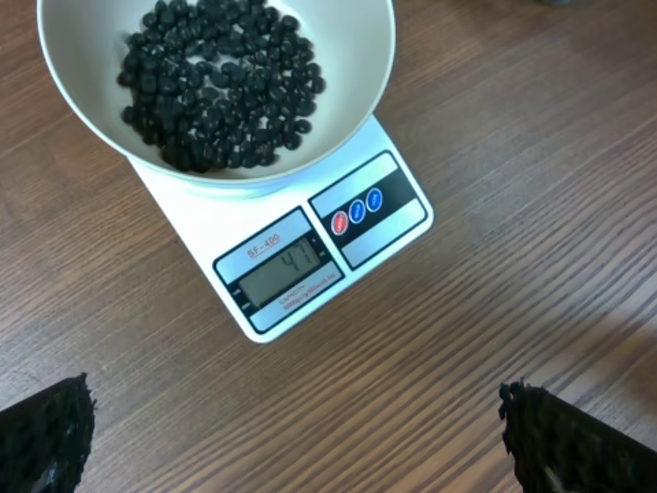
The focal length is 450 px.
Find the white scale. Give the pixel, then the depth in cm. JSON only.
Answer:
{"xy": [403, 218], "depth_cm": 30.4}

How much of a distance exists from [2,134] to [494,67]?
35.6 cm

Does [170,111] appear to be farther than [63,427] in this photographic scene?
Yes

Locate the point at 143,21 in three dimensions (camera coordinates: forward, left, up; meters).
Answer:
(0.256, 0.110, 0.133)

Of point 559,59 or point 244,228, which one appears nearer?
point 244,228

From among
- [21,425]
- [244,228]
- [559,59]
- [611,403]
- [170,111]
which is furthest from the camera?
[559,59]

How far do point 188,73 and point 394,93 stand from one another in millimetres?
153

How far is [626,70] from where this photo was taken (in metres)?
0.378

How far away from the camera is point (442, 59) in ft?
1.133

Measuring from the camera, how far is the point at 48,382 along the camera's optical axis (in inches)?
10.38

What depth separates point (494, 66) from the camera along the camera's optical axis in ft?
1.160

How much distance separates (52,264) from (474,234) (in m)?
0.289

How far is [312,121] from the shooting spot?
0.274 metres

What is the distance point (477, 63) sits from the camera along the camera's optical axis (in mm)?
351

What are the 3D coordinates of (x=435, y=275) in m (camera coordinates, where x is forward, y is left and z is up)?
(0.322, -0.077, -0.021)

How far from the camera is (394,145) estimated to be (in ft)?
1.078

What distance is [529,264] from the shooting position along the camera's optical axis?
0.338 metres

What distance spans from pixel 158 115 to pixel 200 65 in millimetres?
40

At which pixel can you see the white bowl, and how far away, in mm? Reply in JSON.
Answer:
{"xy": [75, 82], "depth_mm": 205}
